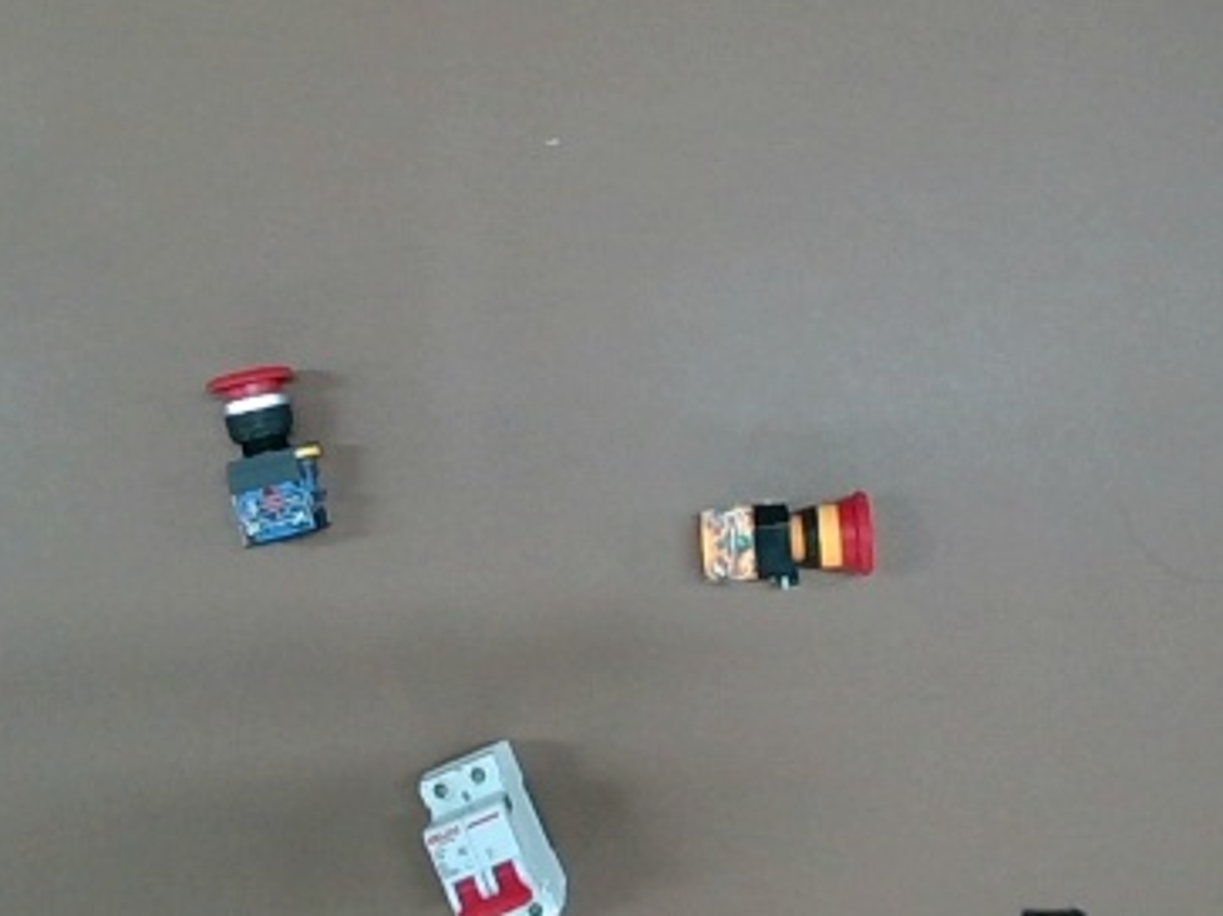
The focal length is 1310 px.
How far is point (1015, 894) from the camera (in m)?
0.610
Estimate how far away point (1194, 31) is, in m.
0.616
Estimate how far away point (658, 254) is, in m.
0.613
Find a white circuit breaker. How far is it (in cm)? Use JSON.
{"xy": [493, 860], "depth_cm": 54.4}
